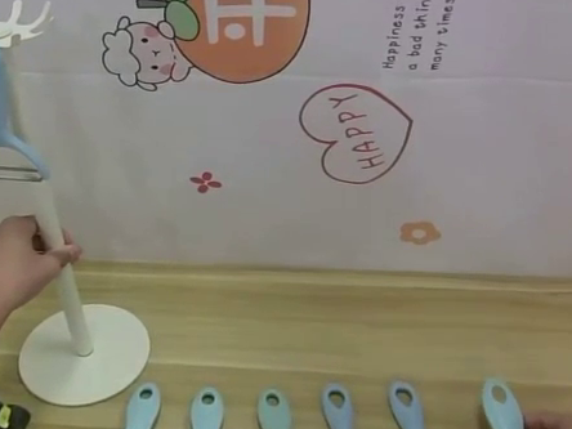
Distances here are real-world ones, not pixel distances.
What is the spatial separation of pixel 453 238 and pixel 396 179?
12.6 cm

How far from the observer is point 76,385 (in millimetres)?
629

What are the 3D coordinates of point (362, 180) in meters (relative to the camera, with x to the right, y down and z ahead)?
(0.081, -0.043, 0.682)

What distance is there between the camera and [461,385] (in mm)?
651

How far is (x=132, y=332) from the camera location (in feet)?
2.245

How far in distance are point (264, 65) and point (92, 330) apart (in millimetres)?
382

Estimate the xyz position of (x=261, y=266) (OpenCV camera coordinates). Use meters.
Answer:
(-0.033, 0.071, 0.789)

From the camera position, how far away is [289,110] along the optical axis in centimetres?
61.1

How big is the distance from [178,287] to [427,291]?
0.973ft

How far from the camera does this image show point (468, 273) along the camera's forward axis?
81.1 cm

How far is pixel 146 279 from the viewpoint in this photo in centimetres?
75.6

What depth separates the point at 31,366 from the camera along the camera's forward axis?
642 mm

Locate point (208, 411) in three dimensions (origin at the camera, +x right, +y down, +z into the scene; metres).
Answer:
(-0.076, 0.208, 0.606)

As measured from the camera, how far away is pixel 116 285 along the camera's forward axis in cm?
74.7

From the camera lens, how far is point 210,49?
55.7 cm
